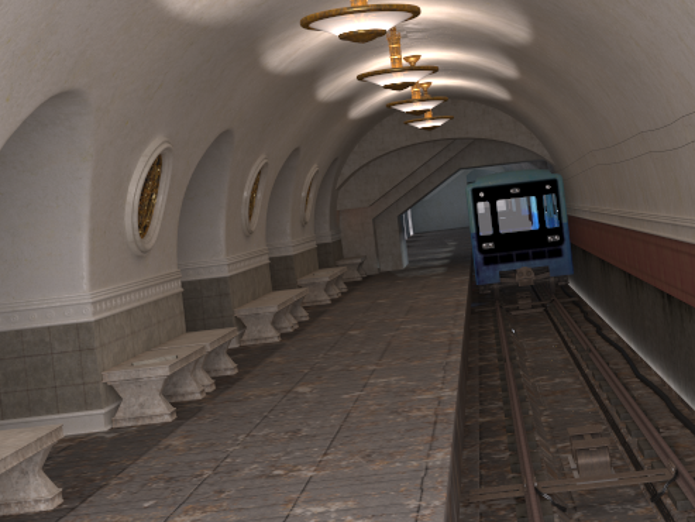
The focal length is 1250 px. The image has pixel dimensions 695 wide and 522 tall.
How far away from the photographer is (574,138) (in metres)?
21.3

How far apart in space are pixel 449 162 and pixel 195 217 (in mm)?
15415

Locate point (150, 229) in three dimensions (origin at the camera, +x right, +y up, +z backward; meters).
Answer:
(-2.04, 0.34, -13.21)

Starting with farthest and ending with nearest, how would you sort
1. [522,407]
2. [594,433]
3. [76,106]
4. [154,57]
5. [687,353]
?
[522,407] → [687,353] → [594,433] → [154,57] → [76,106]

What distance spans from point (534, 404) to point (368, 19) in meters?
7.74

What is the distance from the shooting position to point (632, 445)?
12739 mm

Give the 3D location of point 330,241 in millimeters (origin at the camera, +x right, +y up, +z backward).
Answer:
(-382, 450, -29197)

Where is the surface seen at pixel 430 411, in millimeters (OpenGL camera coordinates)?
(677, -1210, -10179)

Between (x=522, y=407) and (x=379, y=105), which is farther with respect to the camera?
(x=379, y=105)

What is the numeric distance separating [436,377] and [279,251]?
37.7 feet

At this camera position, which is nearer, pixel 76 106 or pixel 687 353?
pixel 76 106

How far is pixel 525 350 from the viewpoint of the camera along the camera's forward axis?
867 inches

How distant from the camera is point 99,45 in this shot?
9.63 m

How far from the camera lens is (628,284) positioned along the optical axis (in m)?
19.3

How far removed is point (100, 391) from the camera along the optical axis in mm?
11356

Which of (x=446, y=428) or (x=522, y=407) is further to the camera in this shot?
(x=522, y=407)

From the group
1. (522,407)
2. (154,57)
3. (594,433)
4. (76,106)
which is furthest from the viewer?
(522,407)

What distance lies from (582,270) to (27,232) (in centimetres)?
1866

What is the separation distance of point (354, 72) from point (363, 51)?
1.80 metres

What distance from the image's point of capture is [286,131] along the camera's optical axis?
19685mm

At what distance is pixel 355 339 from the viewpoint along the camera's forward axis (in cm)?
1644

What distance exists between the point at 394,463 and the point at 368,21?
3.66 meters

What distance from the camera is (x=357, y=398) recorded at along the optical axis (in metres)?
11.4
